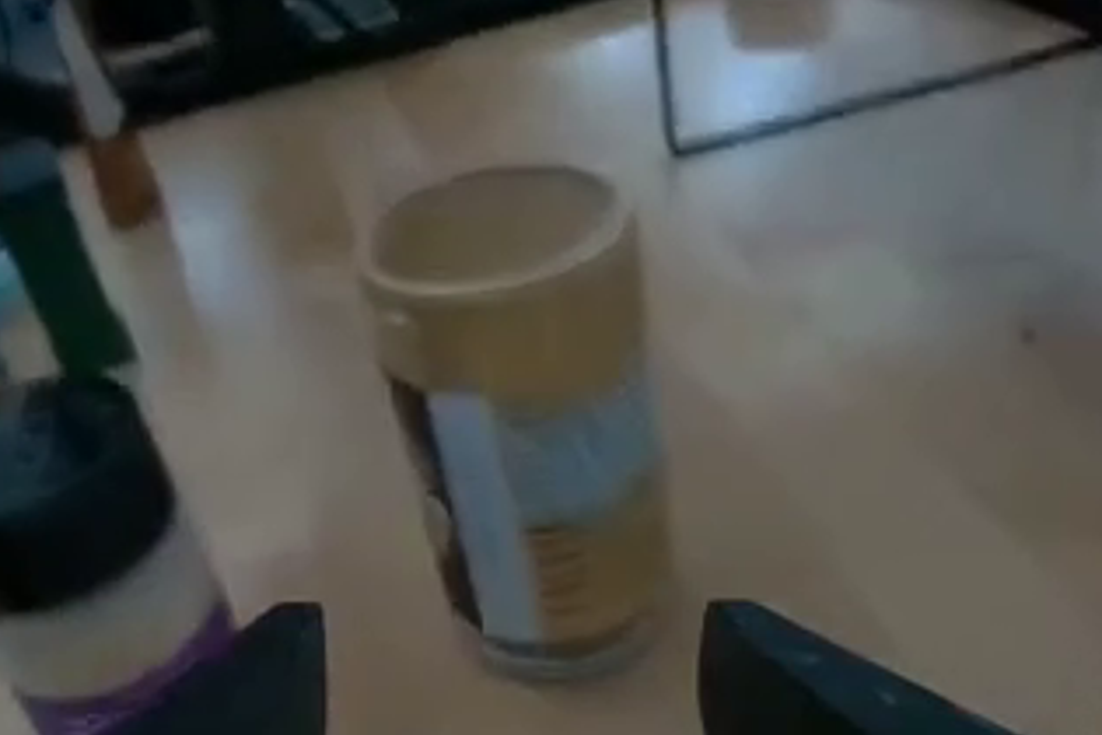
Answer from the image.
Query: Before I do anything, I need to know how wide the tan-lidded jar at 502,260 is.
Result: Looks like 5.4 cm.
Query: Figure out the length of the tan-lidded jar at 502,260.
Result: Roughly 12.1 cm at its longest.
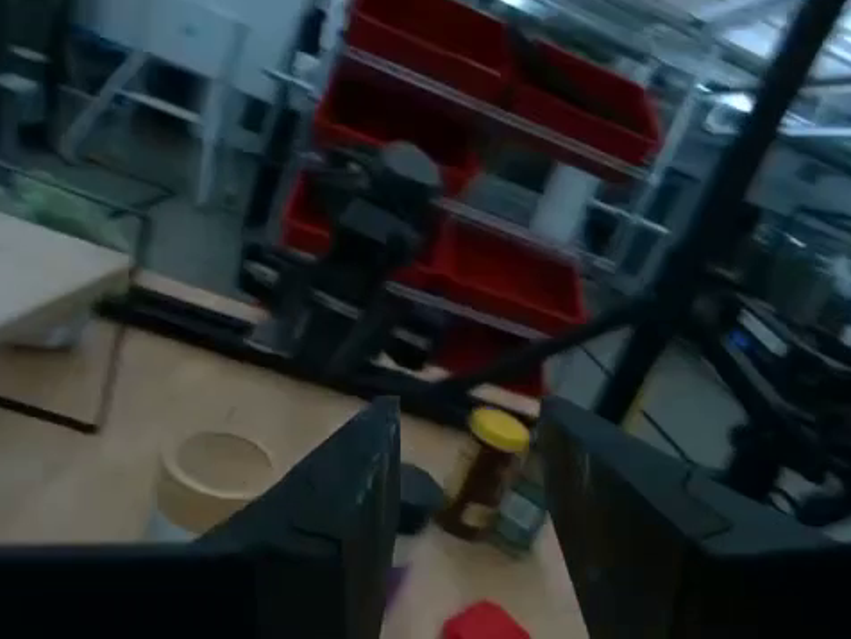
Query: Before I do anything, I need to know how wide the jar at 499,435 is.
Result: Looks like 4.3 cm.
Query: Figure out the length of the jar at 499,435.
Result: Roughly 11.3 cm at its longest.
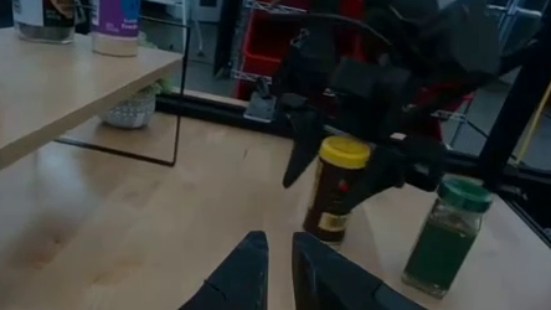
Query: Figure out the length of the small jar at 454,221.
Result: Roughly 11.2 cm at its longest.
